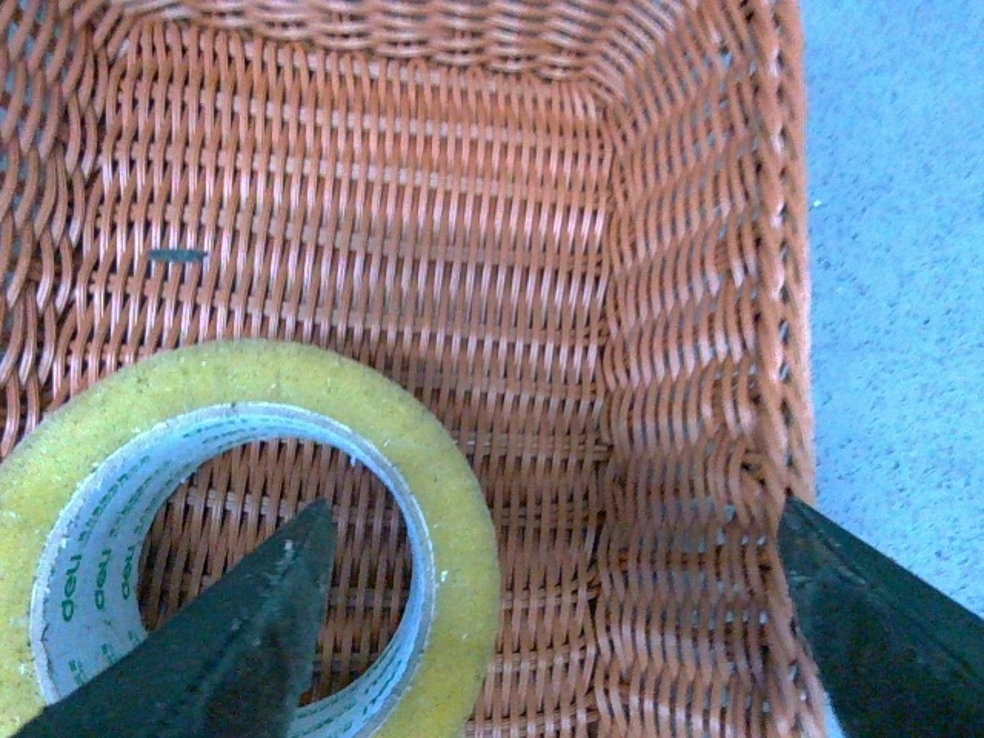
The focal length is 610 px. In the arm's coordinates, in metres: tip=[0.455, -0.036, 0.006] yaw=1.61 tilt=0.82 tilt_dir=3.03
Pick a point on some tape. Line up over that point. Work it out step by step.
Tape: pixel (446, 508)
Where the gripper would land: (499, 524)
Gap right in the image: about -0.012 m
Gap up in the image: about 0.002 m
Image right, in the arm's axes = (cos(yaw), sin(yaw)) = (cos(1.61), sin(1.61)) = (-0.039, 0.999)
Image up, in the arm's axes = (-sin(yaw), cos(yaw)) = (-0.999, -0.039)
Move = gap right * image right + gap up * image up = -0.012 * (-0.039, 0.999) + 0.002 * (-0.999, -0.039) = (-0.002, -0.012) m
New position = tip + move = (0.455, -0.036) + (-0.002, -0.012) = (0.453, -0.048) m
Distance to move = sqrt((-0.002)^2 + (-0.012)^2) = 0.012 m
Lined up before the move (within 0.02 m)? 0.012 < 0.02, so yes
